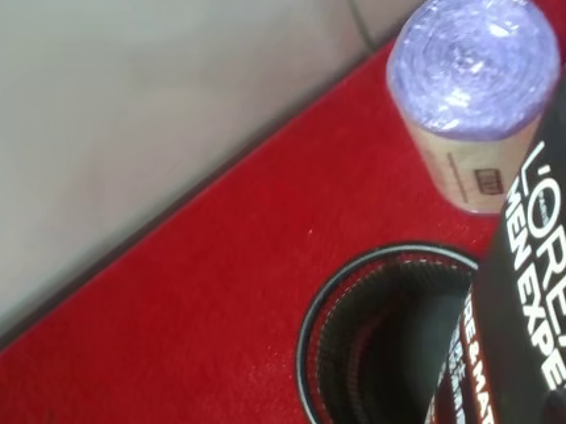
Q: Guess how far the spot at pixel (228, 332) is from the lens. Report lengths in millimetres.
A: roughly 386 mm
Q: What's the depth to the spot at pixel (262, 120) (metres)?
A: roughly 0.408 m
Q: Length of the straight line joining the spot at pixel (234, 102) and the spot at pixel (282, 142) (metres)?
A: roughly 0.038 m
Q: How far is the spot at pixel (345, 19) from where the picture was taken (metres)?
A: roughly 0.382 m
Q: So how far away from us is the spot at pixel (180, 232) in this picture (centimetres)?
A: roughly 40.9 cm
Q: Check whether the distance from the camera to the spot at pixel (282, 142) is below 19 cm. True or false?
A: false
